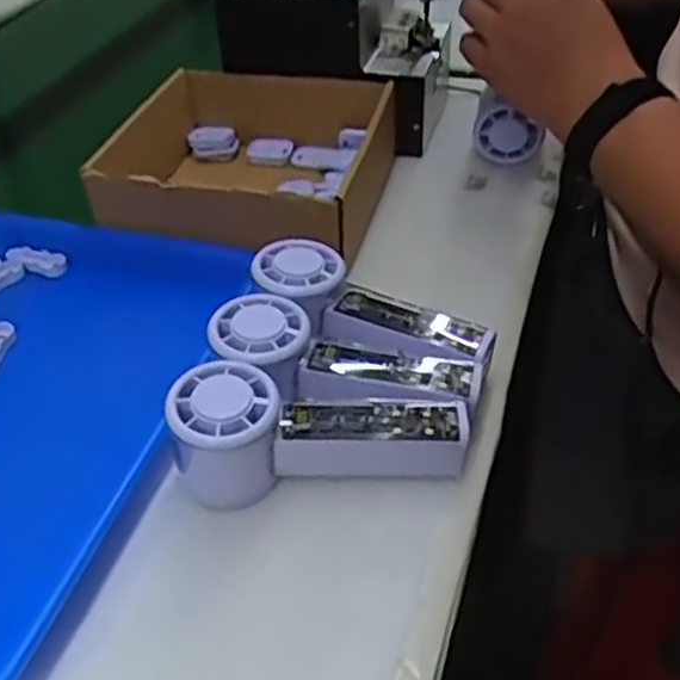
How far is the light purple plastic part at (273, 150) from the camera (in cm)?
72.6
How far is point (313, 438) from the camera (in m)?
0.394
